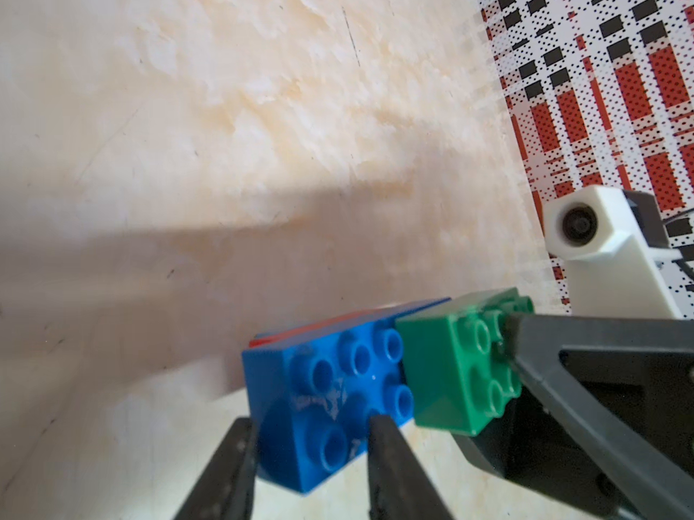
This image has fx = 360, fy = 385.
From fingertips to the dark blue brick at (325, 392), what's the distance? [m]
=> Around 0.013 m
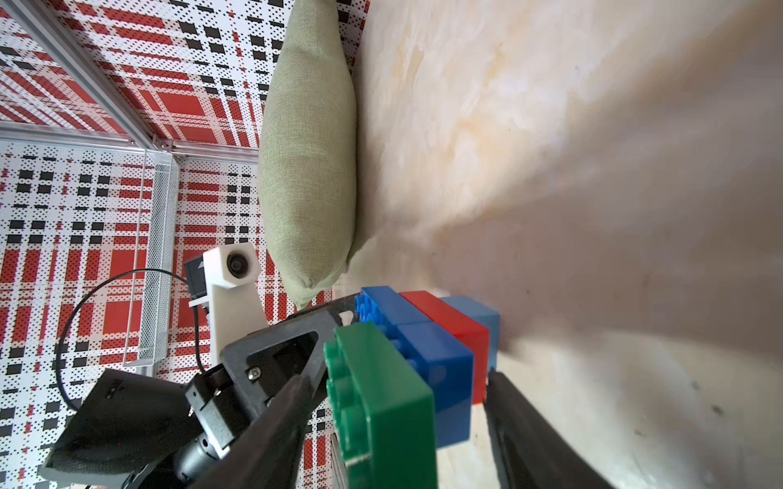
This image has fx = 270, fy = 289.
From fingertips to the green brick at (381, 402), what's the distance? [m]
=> Around 0.033 m
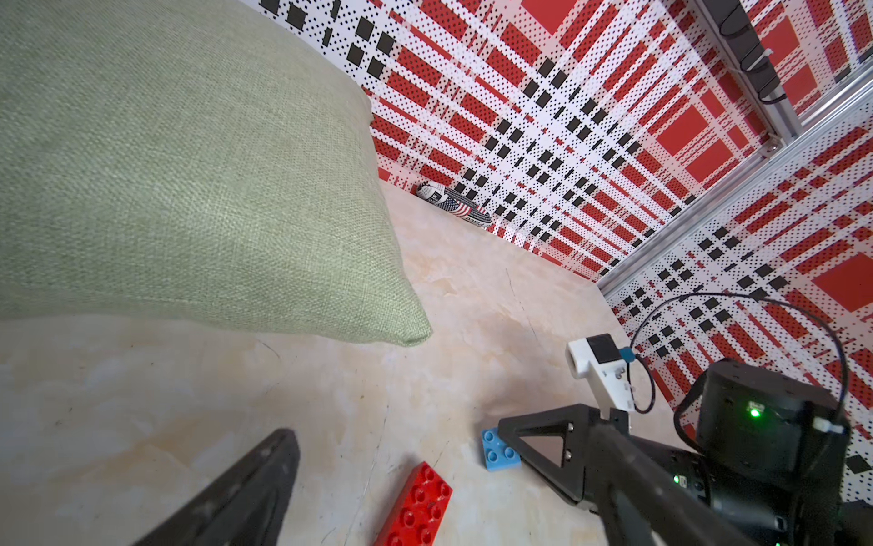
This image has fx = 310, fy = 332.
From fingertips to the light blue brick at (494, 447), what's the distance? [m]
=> Around 0.235 m
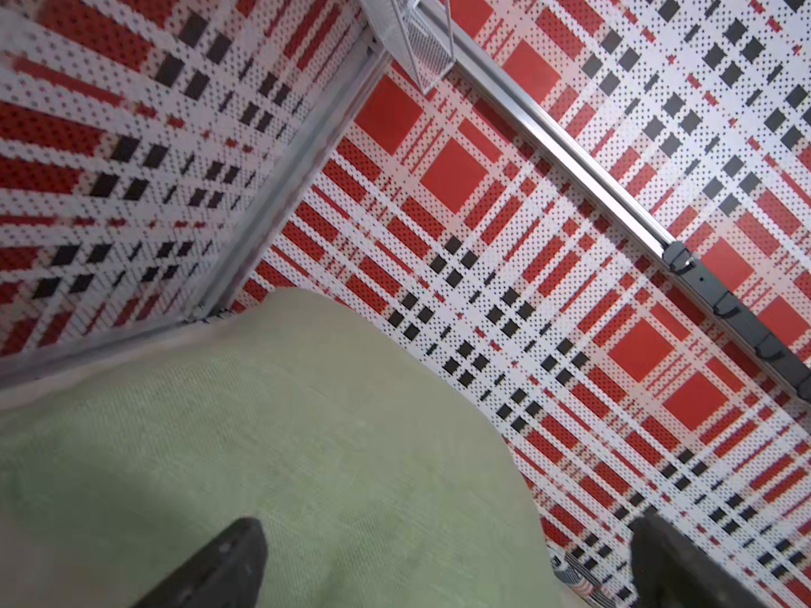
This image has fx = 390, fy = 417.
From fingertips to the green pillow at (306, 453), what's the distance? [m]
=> Around 0.177 m
